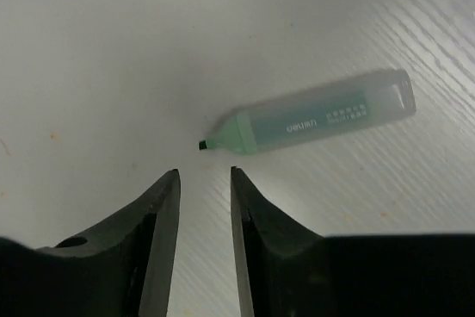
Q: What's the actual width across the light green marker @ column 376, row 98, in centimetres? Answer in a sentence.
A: To grasp the light green marker @ column 376, row 98, the gripper must open about 2.4 cm.
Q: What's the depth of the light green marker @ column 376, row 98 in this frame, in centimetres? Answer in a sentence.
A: The depth of the light green marker @ column 376, row 98 is 16.0 cm.
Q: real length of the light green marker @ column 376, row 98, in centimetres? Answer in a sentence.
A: The overall length of the light green marker @ column 376, row 98 works out to 10.7 cm.
